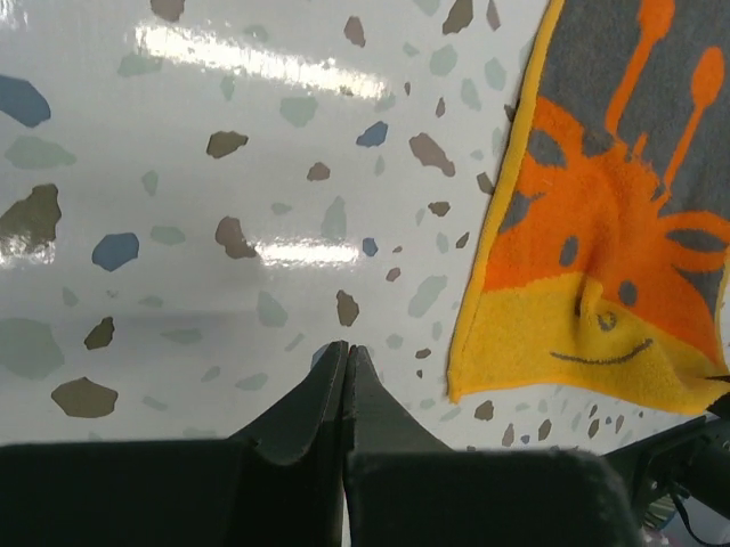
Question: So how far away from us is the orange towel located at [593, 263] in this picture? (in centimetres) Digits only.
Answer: 28.9

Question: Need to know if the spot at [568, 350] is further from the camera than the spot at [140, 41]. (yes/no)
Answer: Yes.

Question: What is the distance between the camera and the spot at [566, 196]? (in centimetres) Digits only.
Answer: 25.6

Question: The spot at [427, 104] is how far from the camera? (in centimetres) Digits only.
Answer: 19.7

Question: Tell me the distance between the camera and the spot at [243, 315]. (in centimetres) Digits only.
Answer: 18.4

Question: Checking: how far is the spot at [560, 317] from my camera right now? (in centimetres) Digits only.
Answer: 29.1

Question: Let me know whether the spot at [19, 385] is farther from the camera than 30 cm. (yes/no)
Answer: No.

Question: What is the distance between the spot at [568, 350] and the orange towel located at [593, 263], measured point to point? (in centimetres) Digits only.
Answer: 6.2

